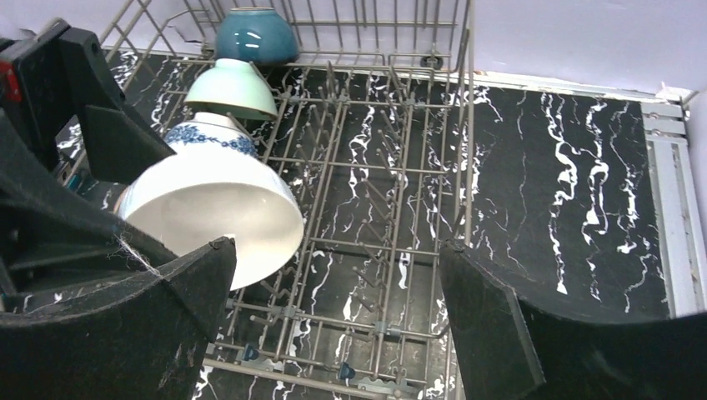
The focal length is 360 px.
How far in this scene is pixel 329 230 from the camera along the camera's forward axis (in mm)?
467

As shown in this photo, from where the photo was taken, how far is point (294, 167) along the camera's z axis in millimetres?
512

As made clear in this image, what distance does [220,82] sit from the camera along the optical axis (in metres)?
0.444

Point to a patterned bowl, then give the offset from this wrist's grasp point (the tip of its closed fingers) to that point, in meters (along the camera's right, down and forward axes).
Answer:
[208,137], offset (-0.152, -0.090, 0.248)

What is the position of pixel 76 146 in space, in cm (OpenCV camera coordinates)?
(-44.1, -9.1, 56.7)

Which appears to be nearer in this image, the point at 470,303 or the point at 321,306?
the point at 470,303

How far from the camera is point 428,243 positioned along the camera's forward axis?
447 millimetres

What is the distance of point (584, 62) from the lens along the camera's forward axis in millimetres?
503

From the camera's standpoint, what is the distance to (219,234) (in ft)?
0.822

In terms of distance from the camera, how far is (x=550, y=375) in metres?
0.067

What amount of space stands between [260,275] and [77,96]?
0.162 meters

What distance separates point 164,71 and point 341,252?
18.11 inches

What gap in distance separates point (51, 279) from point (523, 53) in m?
0.579

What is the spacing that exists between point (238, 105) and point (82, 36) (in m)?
0.235

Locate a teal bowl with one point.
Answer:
[255, 35]

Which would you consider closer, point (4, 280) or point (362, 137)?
point (4, 280)

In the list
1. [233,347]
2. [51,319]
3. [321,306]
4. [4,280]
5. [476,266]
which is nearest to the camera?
[51,319]

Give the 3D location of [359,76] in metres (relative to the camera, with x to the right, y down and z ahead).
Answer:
(0.009, -0.203, 0.574)

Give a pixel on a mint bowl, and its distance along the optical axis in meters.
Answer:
(231, 88), 0.442 meters

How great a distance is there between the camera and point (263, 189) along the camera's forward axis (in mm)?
218
